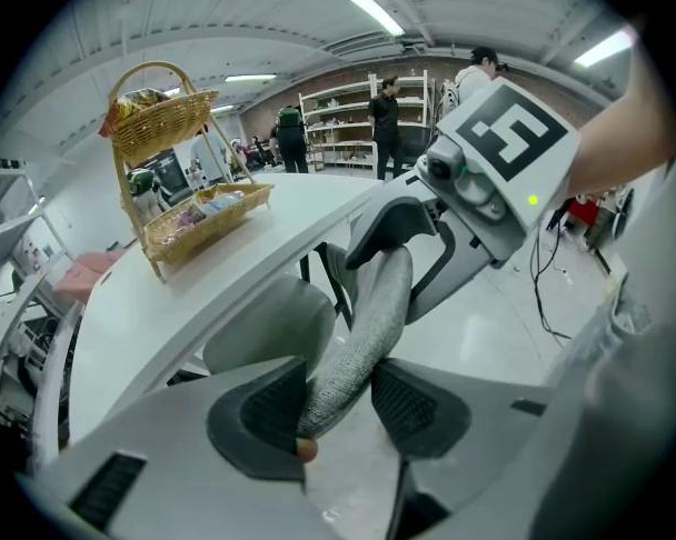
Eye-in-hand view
Looking through the camera, point (x=354, y=201) is about 32 cm away.
The z-distance from the camera to point (x=416, y=141) is 231 cm.
Point (x=311, y=126) and point (x=212, y=327) differ in depth, and the closer of them is point (x=212, y=327).
